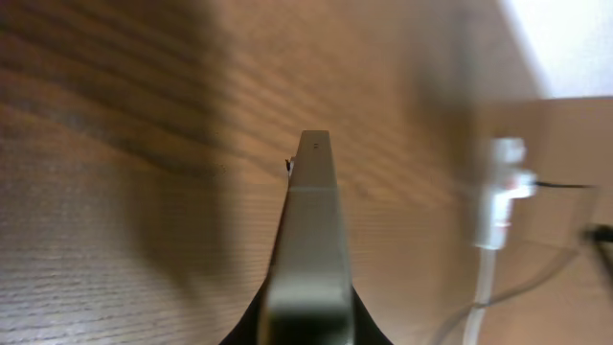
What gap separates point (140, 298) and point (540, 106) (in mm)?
1059

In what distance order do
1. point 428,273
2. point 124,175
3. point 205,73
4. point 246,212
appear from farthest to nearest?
1. point 428,273
2. point 246,212
3. point 205,73
4. point 124,175

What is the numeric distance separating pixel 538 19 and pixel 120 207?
0.704m

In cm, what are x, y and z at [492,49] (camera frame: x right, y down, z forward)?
(31.1, -20.9, 52.2)

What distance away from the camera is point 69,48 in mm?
131

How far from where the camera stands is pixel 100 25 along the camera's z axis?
5.39 inches

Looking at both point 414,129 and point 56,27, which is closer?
point 56,27

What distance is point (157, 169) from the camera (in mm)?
162

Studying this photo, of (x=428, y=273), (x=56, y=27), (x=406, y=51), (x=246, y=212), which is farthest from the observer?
(x=428, y=273)

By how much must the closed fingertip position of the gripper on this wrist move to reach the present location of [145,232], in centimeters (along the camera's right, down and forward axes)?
(-8.5, -0.3, 6.7)

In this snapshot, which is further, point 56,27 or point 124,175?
point 124,175

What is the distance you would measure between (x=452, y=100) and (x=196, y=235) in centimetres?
38.4

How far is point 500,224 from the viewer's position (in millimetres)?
579

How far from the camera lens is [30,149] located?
0.126m

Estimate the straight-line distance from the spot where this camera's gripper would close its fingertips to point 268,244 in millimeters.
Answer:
132

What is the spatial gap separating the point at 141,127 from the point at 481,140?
541 millimetres

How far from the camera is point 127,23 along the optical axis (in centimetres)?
14.4

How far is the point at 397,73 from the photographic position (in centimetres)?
31.7

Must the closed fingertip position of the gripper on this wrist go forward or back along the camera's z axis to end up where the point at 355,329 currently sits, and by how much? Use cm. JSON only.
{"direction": "back", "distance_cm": 3.7}

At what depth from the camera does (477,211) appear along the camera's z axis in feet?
1.880

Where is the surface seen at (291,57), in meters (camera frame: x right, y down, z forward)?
(-0.012, -0.080, 0.216)

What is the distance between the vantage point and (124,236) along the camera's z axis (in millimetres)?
155

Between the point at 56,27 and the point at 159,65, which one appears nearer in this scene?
the point at 56,27

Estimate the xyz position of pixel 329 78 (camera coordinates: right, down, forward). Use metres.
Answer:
(0.015, -0.075, 0.245)

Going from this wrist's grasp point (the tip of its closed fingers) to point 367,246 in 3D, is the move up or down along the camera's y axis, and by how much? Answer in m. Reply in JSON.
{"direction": "down", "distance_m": 0.041}

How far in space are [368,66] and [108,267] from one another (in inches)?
9.64

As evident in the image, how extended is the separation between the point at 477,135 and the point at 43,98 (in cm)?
55.7
